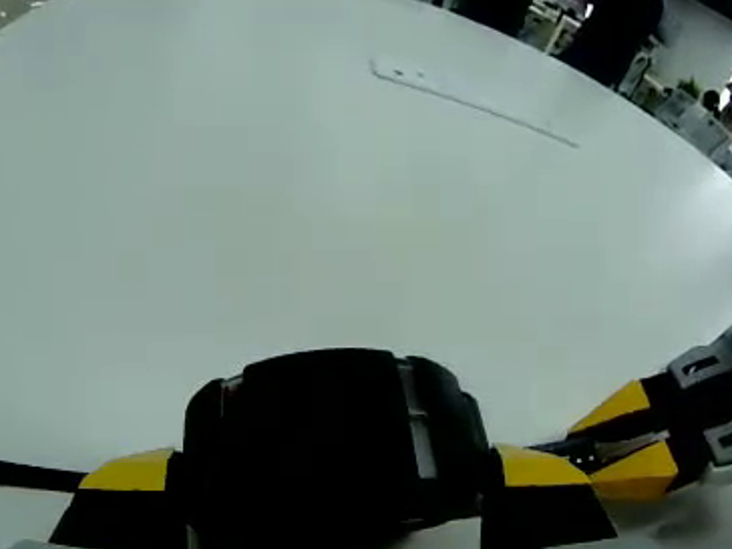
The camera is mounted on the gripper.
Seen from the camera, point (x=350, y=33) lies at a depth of 50.7 cm.
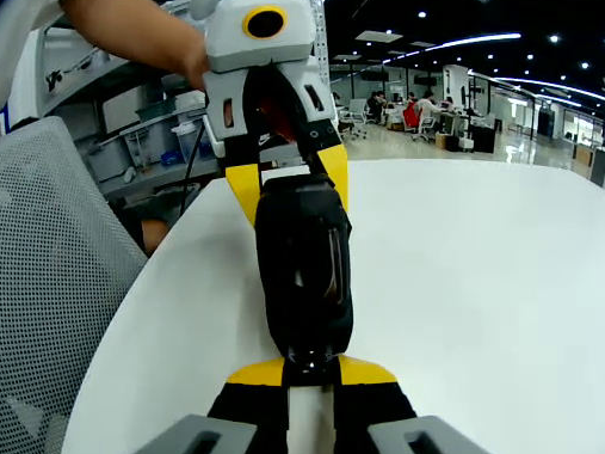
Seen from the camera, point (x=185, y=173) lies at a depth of 96.2 cm.
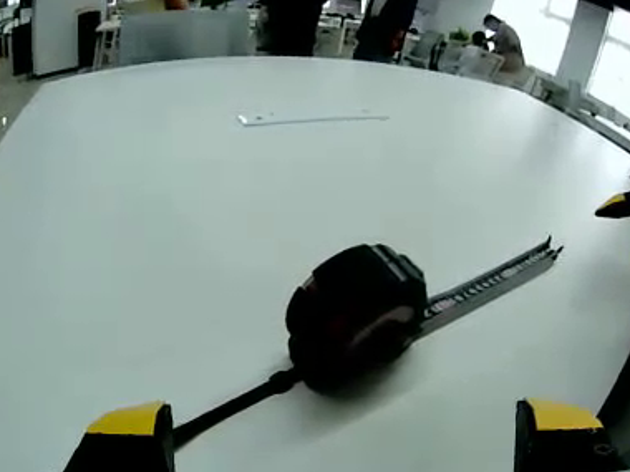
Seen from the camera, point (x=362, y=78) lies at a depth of 93.6 cm.
